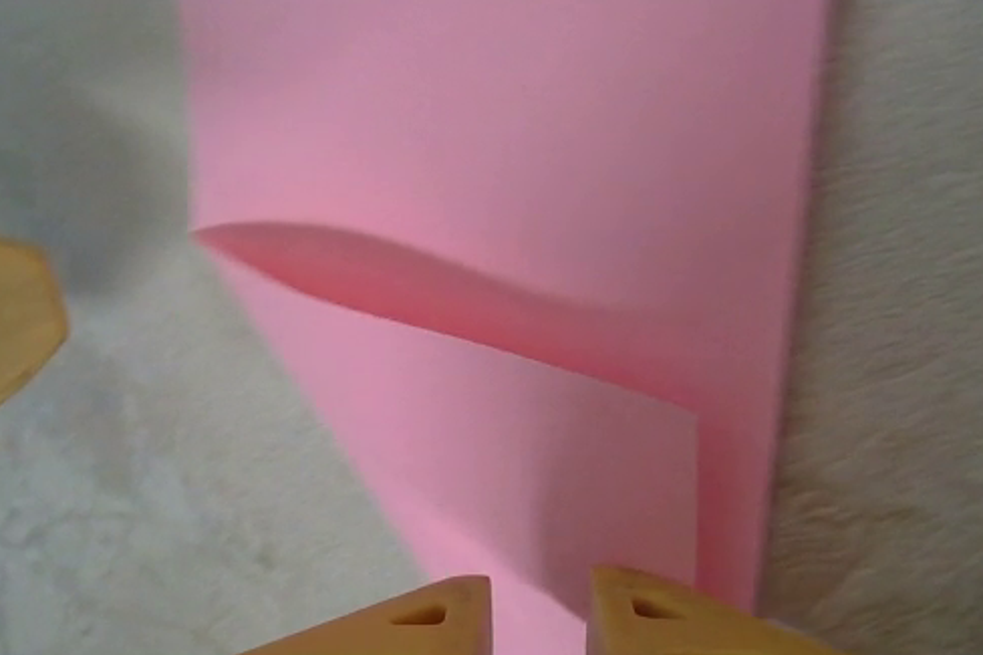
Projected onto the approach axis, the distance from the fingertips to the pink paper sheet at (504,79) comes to 2.9cm.
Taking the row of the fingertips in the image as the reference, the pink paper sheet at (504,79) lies above it.
